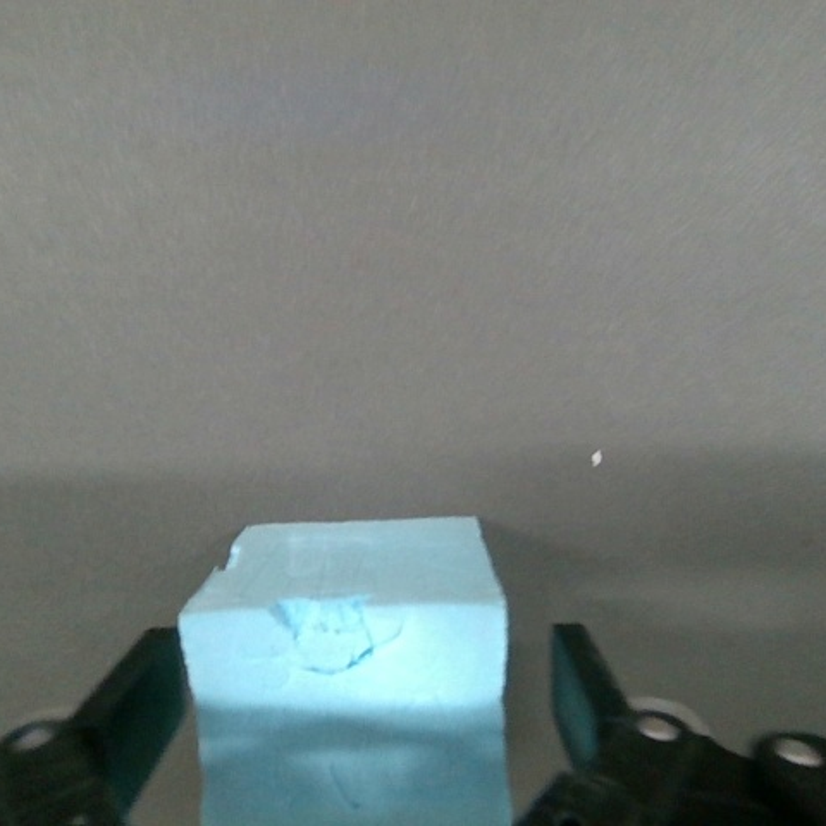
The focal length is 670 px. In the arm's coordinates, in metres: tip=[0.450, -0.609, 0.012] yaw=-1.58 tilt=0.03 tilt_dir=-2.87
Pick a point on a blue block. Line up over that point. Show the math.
Blue block: at (348, 646)
Spot straight below the gripper: (369, 672)
Offset right in the picture ≈ -0.002 m
Offset up in the picture ≈ 0.023 m
Picture right, in the arm's axes = (cos(yaw), sin(yaw)) = (cos(-1.58), sin(-1.58)) = (-0.009, -1.000)
Picture up, in the arm's axes = (-sin(yaw), cos(yaw)) = (1.000, -0.009)
Move = offset right × picture right + offset up × picture up = -0.002 × (-0.009, -1.000) + 0.023 × (1.000, -0.009) = (0.023, 0.002) m
Target = tip + move = (0.450, -0.609) + (0.023, 0.002) = (0.473, -0.607) m
Distance to move = √(0.023² + 0.002²) = 0.023 m
Lined up already (within 0.02 m)? 0.023 ≥ 0.02, so no
